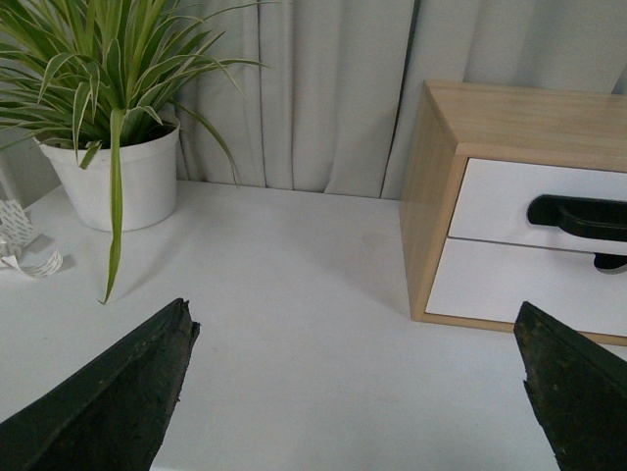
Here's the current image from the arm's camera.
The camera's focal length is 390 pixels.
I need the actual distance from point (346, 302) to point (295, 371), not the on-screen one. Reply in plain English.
The distance is about 4.5 inches.
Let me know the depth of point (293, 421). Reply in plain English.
About 13.2 inches.
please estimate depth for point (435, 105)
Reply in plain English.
Around 17.4 inches.
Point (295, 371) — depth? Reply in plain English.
Depth: 14.9 inches.
